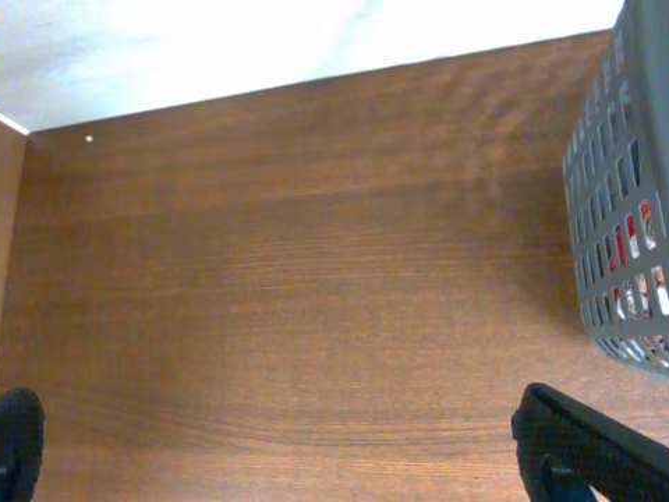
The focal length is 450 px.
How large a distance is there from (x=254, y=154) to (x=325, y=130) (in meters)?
0.092

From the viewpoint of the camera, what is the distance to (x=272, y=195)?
535 mm

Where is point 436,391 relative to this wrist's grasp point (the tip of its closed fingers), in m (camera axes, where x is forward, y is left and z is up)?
(0.357, -0.108, -0.103)

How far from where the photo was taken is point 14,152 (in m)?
0.613

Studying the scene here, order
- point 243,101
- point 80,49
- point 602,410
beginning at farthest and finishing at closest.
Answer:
point 243,101
point 80,49
point 602,410

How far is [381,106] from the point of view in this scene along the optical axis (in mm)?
536

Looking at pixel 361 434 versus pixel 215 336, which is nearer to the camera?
pixel 361 434

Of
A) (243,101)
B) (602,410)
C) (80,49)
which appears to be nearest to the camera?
(602,410)

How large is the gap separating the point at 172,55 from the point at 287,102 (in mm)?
145

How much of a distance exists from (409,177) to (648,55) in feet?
0.994

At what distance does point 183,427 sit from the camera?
0.488 metres

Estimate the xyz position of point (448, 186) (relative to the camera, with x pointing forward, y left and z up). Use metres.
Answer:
(0.499, -0.120, 0.070)

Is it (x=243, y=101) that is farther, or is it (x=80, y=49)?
(x=243, y=101)

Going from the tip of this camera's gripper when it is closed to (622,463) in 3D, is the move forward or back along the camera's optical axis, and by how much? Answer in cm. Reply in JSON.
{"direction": "back", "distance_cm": 2.4}

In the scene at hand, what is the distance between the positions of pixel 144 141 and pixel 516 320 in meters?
0.501

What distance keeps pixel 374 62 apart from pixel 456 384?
1.206 feet

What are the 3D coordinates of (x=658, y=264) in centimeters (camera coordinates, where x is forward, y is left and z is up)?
(22.0, -14.8, -0.6)

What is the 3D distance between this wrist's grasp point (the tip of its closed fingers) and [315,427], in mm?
397

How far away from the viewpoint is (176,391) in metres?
0.499

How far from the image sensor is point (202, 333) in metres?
0.510

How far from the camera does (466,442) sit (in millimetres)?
436

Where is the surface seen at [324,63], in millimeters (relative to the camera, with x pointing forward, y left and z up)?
(531, 14, 220)

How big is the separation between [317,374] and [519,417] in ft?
1.309

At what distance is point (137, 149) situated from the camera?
0.589m

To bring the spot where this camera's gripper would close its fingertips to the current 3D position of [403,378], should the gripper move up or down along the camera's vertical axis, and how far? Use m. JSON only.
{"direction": "down", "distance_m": 0.094}

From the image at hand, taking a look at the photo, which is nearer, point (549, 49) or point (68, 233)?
point (549, 49)

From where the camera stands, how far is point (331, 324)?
1.594 feet
